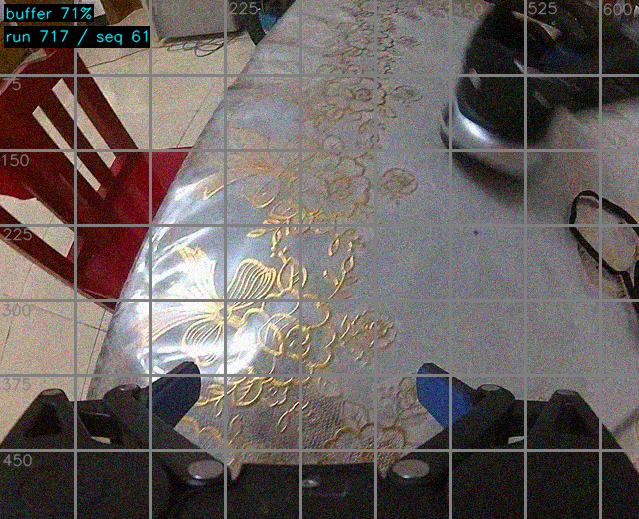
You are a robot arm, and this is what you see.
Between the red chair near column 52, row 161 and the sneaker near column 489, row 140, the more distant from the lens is the red chair.
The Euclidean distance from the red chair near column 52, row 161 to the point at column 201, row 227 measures 50 cm.
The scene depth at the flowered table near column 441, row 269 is 22 cm.
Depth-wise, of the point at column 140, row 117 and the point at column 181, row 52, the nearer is the point at column 140, row 117.
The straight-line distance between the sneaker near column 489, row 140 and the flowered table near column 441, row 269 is 10 cm.
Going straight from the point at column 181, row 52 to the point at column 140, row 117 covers 60 cm.
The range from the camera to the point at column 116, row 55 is 176 cm.
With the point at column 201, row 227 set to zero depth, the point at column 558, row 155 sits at 4 cm.
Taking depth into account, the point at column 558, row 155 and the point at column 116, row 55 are 255 cm apart.
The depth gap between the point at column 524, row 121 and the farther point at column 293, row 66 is 12 cm.
